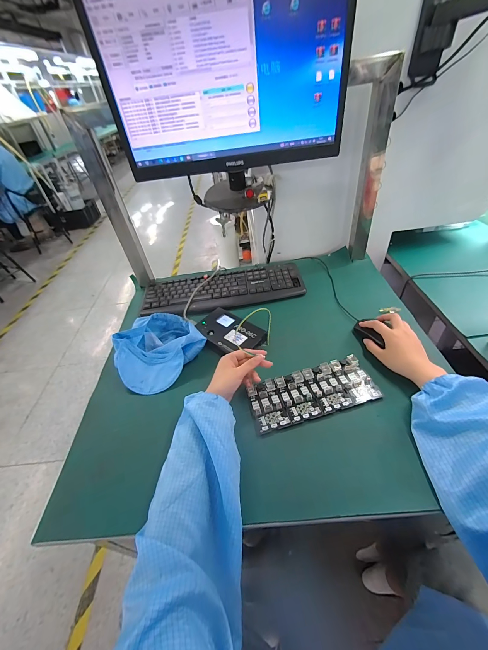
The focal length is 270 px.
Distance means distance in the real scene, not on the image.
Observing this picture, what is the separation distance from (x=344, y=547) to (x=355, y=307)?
81.1cm

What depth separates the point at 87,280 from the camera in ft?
7.082

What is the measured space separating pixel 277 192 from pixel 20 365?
1779mm

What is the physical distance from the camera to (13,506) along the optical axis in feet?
3.541

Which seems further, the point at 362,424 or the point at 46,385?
the point at 46,385

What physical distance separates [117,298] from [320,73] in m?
1.823

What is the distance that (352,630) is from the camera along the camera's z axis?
30.48 inches

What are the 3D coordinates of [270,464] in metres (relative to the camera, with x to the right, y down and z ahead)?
(0.042, 0.220, 0.424)

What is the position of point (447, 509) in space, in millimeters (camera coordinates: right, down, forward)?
(256, 232, 338)

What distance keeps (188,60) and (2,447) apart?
1.670 m

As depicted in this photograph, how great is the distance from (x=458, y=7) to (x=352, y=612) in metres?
1.443

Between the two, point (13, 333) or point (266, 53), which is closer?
point (266, 53)

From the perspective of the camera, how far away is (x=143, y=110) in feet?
1.624

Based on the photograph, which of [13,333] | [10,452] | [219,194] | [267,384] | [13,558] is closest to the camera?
[267,384]

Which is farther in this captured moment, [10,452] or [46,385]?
[46,385]

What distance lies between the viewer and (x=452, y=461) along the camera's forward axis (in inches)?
14.22

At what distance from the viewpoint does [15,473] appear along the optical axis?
3.809 ft

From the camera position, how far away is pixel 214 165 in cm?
56.4

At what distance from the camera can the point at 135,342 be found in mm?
590

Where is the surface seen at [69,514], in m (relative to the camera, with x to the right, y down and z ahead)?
(-0.262, 0.284, 0.402)

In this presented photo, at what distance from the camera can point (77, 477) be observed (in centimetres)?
44.1

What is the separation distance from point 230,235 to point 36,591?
6.254ft

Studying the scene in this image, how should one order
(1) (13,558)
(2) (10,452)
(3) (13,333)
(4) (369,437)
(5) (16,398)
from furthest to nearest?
(3) (13,333), (5) (16,398), (2) (10,452), (1) (13,558), (4) (369,437)
